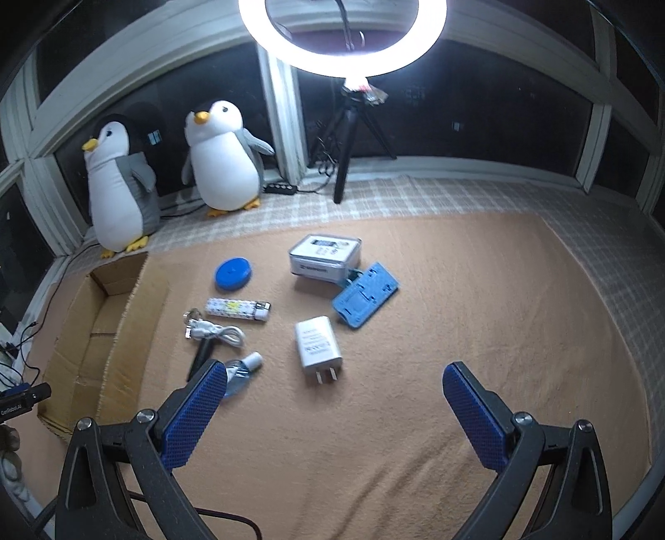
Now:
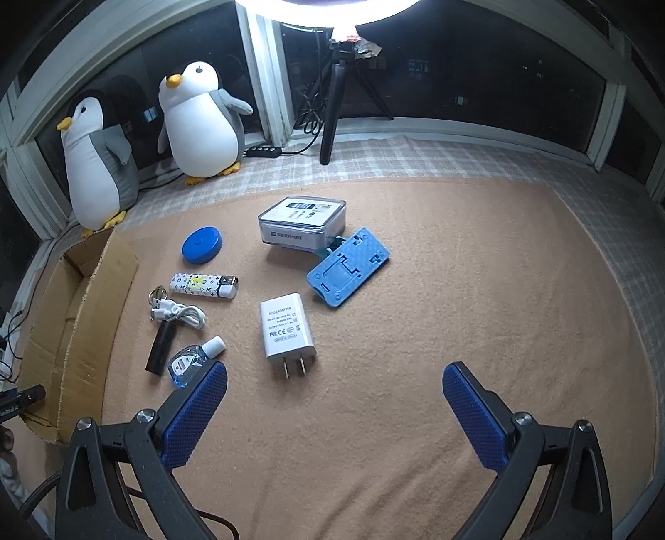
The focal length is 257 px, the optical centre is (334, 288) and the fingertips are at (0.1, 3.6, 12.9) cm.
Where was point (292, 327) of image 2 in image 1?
[324, 343]
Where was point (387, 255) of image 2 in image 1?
[397, 285]
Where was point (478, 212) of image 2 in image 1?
[472, 244]
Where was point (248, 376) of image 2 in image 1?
[284, 385]
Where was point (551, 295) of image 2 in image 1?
[536, 312]
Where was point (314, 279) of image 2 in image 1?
[338, 305]
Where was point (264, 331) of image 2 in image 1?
[300, 346]
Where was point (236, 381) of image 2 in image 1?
[273, 389]
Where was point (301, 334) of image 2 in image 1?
[331, 348]
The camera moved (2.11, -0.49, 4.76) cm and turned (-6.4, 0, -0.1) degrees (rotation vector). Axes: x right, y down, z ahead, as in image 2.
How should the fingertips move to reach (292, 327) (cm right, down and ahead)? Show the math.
Same point in image 1: (324, 343)
Lens distortion: small
Without the rotation = (324, 343) rotated by (6.4, 0, 0.1) degrees = (324, 314)
Shift in x = 324 − 292 = 32 px
Pixels from centre = 324 − 334 = -10 px
Depth = (focal length × move right − pixels from centre × move ahead) / shift = (257 × 2.11 − (-10) × 4.76) / 32 = (542.27 − (-47.6)) / 32 = 589.87 / 32 = 18.4 cm
Right of the camera = (x − centre x) × depth / focal length = (292 − 334) × 18.4 / 257 = -3.0 cm
Down from the camera = (y − centre y) × depth / focal length = (327 − 288) × 18.4 / 257 = 2.8 cm
From the fingertips = (right, down, depth) − fingertips = (-3.0, 2.8, 18.4) − (0.1, 3.6, 12.9) = (-3.1, -0.8, 5.5) cm
Between the fingers? no
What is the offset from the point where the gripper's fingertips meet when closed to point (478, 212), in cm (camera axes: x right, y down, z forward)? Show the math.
Same point in image 1: (472, 244)
Lens distortion: too large to triangulate
Estimated depth ≈ 27.1 cm
Right of the camera ≈ 17.8 cm
Down from the camera ≈ -9.5 cm
From the fingertips = (right, down, depth) − fingertips = (17.8, -9.5, 27.1) − (0.1, 3.6, 12.9) = (17.7, -13.1, 14.2) cm
Between the fingers? no
